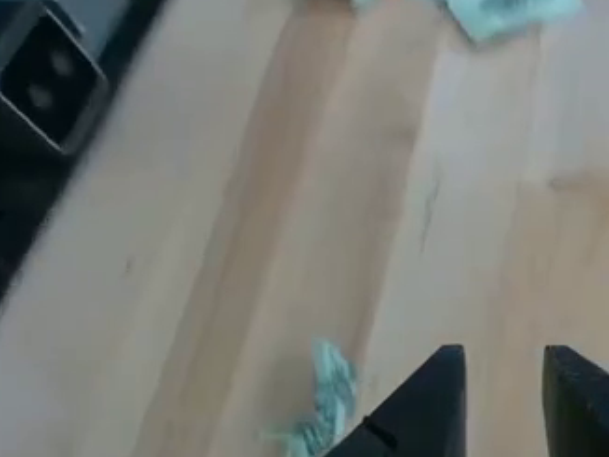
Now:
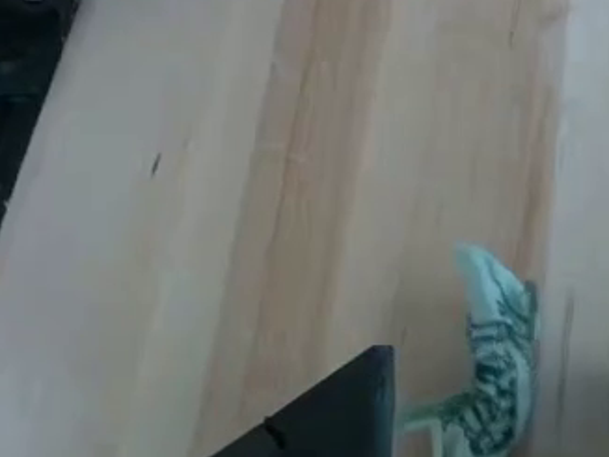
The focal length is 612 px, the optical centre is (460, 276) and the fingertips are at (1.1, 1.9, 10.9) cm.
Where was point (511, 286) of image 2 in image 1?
[341, 365]
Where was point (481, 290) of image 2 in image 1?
[323, 363]
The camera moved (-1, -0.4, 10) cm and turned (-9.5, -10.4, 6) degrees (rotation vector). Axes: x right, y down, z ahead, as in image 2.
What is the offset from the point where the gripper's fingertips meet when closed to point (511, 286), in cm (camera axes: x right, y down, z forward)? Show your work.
Match in image 1: (341, 365)
Lens distortion: small
Corrected for the turn = (341, 365) rotated by (9.5, 10.4, -6) degrees = (459, 268)
Disparity in x = 459 - 511 = -52 px
Pixels from centre = 459 - 460 = -1 px
Depth = (focal length · move right - pixels from centre · move ahead) / disparity = (612 · (-1) - (-1) · 10) / (-52) = (-612 - (-10)) / (-52) = -602 / (-52) = 11.6 cm
Right of the camera = (x - centre x) · depth / focal length = (511 - 460) · 11.6 / 612 = 1.0 cm
Down from the camera = (y - centre y) · depth / focal length = (286 - 276) · 11.6 / 612 = 0.2 cm
From the fingertips = (right, down, depth) - fingertips = (1.0, 0.2, 11.6) - (1.1, 1.9, 10.9) = (-0.1, -1.7, 0.7) cm
Between the fingers? maybe
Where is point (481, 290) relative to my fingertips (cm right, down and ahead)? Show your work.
Match in image 1: (323, 363)
Lens distortion: small
Corrected for the turn = (323, 363) rotated by (9.5, 10.4, -6) degrees = (441, 268)
Disparity in x = 441 - 481 = -40 px
Pixels from centre = 441 - 460 = -19 px
Depth = (focal length · move right - pixels from centre · move ahead) / disparity = (612 · (-1) - (-19) · 10) / (-40) = (-612 - (-190)) / (-40) = -422 / (-40) = 10.6 cm
Right of the camera = (x - centre x) · depth / focal length = (481 - 460) · 10.6 / 612 = 0.4 cm
Down from the camera = (y - centre y) · depth / focal length = (290 - 276) · 10.6 / 612 = 0.2 cm
From the fingertips = (right, down, depth) - fingertips = (0.4, 0.2, 10.6) - (1.1, 1.9, 10.9) = (-0.7, -1.7, -0.3) cm
Between the fingers? maybe
